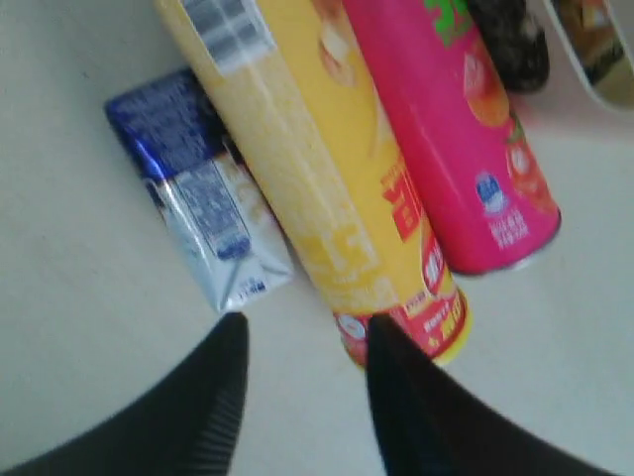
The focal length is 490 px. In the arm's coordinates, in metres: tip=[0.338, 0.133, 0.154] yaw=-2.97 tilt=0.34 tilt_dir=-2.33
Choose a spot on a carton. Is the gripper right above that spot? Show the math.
Carton: at (199, 189)
Where the gripper would land: (245, 248)
Gap right in the image ≈ -0.021 m
Gap up in the image ≈ 0.028 m
Image right, in the arm's axes = (cos(yaw), sin(yaw)) = (cos(-2.97), sin(-2.97)) = (-0.985, -0.171)
Image up, in the arm's axes = (-sin(yaw), cos(yaw)) = (0.171, -0.985)
Move = gap right × image right + gap up × image up = -0.021 × (-0.985, -0.171) + 0.028 × (0.171, -0.985) = (0.025, -0.024) m
Target = tip + move = (0.338, 0.133) + (0.025, -0.024) = (0.363, 0.109) m
Distance to move = √(0.025² + (-0.024)²) = 0.035 m
Lined up (within 0.02 m)? 0.035 ≥ 0.02, so no
